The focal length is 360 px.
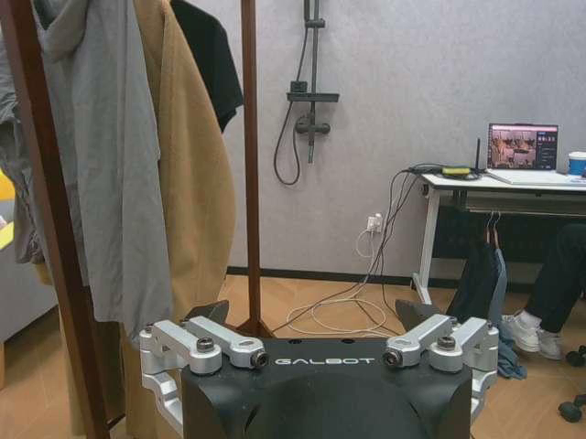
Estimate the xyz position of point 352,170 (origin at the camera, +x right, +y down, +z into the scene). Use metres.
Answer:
(0.335, -0.314, 2.096)

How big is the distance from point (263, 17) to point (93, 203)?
1.630m

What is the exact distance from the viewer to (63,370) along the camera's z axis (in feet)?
4.798

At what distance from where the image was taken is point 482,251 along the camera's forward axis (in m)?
1.586

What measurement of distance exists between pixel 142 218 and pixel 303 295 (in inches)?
63.07

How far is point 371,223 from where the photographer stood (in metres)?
2.154

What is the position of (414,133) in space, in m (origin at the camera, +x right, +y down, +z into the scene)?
(0.662, -0.510, 2.003)

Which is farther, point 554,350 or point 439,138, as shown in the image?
point 439,138

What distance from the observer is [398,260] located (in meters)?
2.220

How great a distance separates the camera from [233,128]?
207.5cm

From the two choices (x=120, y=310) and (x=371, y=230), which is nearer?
(x=120, y=310)

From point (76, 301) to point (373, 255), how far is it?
5.777 ft

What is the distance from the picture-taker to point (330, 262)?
227.6cm

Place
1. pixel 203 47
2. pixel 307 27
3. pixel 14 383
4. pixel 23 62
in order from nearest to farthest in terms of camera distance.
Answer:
1. pixel 23 62
2. pixel 203 47
3. pixel 14 383
4. pixel 307 27

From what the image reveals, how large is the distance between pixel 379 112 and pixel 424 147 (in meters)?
0.320

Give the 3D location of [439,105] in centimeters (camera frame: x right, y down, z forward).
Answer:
(78.0, -64.7, 194.9)

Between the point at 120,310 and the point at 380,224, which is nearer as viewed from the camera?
the point at 120,310

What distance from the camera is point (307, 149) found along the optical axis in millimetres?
2080

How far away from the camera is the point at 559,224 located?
6.078ft

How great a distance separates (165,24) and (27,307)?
4.372 feet

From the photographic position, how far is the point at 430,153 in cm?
202.5

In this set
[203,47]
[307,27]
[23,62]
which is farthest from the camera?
[307,27]

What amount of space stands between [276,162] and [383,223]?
2.411 feet
